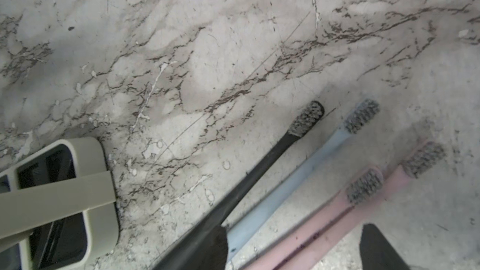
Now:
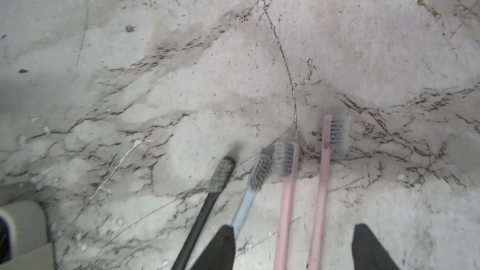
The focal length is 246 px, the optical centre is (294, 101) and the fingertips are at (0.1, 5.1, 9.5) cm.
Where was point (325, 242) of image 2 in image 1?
[370, 132]
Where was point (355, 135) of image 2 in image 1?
out of view
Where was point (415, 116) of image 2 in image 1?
out of view
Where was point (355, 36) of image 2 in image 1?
out of view
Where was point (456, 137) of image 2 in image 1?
out of view
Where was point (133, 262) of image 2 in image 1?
[176, 181]
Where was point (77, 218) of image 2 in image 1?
[126, 146]
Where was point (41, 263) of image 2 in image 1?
[102, 186]
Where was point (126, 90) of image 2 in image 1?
[148, 20]
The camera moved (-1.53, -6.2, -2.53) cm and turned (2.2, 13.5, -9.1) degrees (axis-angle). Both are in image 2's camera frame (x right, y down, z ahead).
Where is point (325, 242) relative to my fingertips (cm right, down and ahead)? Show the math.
Same point in image 1: (370, 132)
Lens distortion: small, but non-square pixels can throw off triangulation
Depth by eye ≈ 16.1 cm
Right of the camera ≈ 2.1 cm
Down from the camera ≈ 8.6 cm
Offset = (right, down, depth) - fingertips = (2.1, 8.6, 16.1) - (0.1, 5.1, 9.5) = (2.0, 3.5, 6.6) cm
Would closing now pinch that exact spot? no
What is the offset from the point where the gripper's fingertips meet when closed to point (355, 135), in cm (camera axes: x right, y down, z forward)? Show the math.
Same point in image 1: out of view, so can't triangulate
Depth by eye ≈ 17.0 cm
Right of the camera ≈ 4.3 cm
Down from the camera ≈ 2.2 cm
Offset = (right, down, depth) - fingertips = (4.3, 2.2, 17.0) - (0.1, 5.1, 9.5) = (4.2, -2.9, 7.5) cm
Would closing now pinch that exact spot? no
